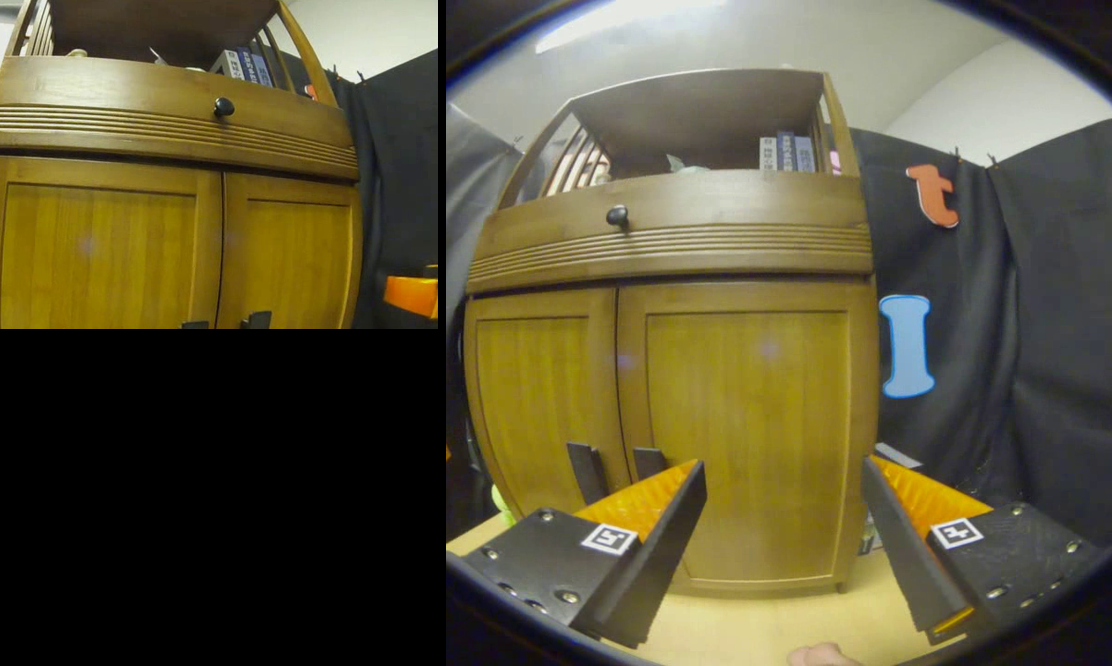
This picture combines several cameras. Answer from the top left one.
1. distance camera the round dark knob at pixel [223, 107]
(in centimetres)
36.0 cm
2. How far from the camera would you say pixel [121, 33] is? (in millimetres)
700 mm
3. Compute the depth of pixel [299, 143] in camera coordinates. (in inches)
16.7 in
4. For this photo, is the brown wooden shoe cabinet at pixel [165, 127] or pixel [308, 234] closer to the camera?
The brown wooden shoe cabinet at pixel [165, 127]
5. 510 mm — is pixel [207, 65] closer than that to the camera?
Nope
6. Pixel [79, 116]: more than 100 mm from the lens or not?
Yep
